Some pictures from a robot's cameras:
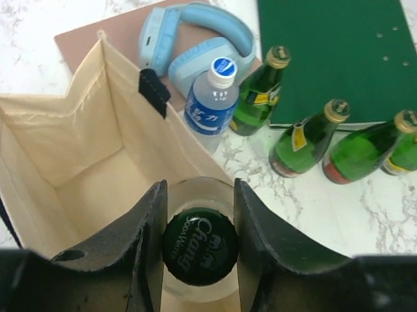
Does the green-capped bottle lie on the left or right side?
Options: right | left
right

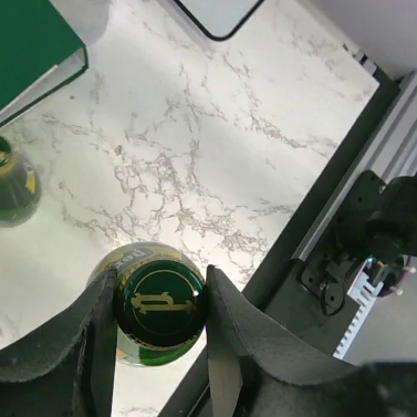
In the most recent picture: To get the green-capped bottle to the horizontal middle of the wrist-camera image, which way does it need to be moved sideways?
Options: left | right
right

